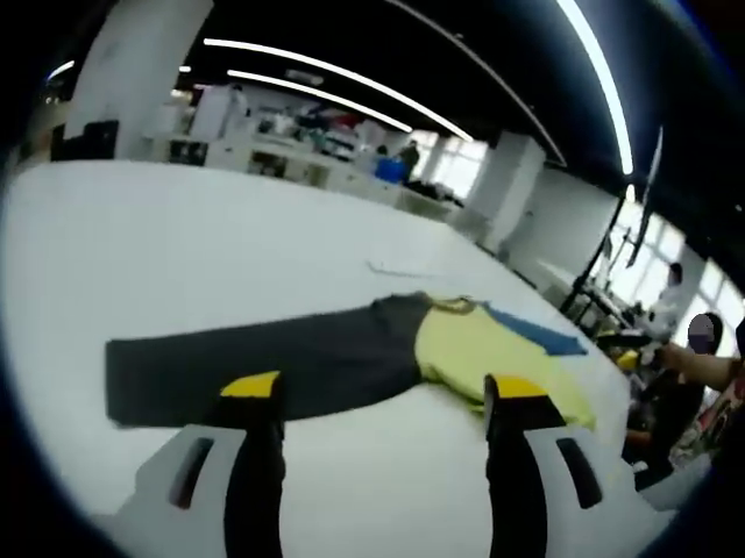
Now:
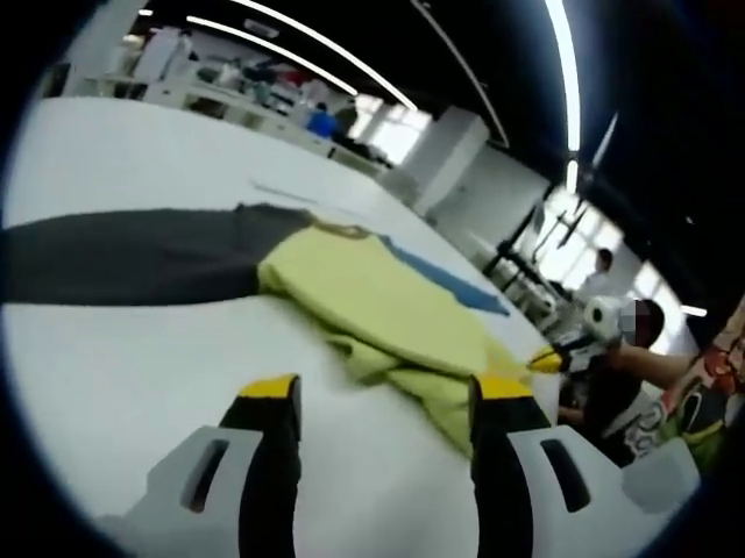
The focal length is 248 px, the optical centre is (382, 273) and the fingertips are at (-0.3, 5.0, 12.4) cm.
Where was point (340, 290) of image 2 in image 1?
[473, 369]
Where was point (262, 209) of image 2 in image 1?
[392, 301]
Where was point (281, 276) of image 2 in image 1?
[435, 367]
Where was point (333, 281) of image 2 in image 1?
[466, 362]
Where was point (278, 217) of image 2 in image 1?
[407, 307]
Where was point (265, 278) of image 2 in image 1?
[425, 372]
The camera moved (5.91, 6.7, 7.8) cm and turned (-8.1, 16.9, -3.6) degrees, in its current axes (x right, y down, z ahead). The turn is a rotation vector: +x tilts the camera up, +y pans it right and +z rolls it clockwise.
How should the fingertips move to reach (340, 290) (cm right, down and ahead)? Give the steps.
Match in image 1: (473, 369)
Lens distortion: too large to triangulate
Depth ≈ 23.5 cm
Right of the camera = (x - centre x) × depth / focal length = (340 - 382) × 23.5 / 248 = -4.0 cm
Down from the camera = (y - centre y) × depth / focal length = (290 - 273) × 23.5 / 248 = 1.6 cm
From the fingertips = (right, down, depth) - fingertips = (-4.0, 1.6, 23.5) - (-0.3, 5.0, 12.4) = (-3.7, -3.4, 11.1) cm
Would the fingertips close on that exact spot? no
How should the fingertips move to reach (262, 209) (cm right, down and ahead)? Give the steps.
Match in image 1: (392, 301)
Lens distortion: too large to triangulate
Depth ≈ 27.8 cm
Right of the camera ≈ -15.0 cm
Down from the camera ≈ -7.9 cm
From the fingertips = (right, down, depth) - fingertips = (-15.0, -7.9, 27.8) - (-0.3, 5.0, 12.4) = (-14.7, -12.9, 15.4) cm
Would the fingertips close on that exact spot? no
